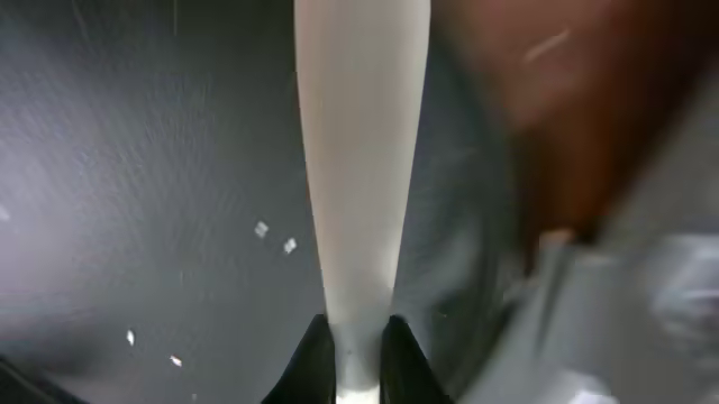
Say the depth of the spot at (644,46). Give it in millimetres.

roughly 155 millimetres

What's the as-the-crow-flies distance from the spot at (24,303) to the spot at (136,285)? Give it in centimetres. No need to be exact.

roughly 7 centimetres

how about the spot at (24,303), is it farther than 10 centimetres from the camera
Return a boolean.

true

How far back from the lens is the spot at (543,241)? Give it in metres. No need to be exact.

roughly 0.19 metres

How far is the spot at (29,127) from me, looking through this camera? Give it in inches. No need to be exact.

roughly 7 inches

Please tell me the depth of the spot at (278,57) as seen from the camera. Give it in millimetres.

roughly 161 millimetres

